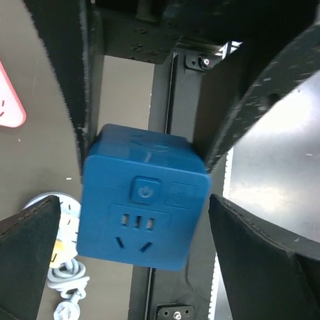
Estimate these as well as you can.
Taken left-right from the claw, the grey plug seen at (67,313) is located 0.099 metres left.
Ignoring sideways offset, the grey plug seen at (67,313) is ahead of the fingertips along the approach axis by 0.010 metres.
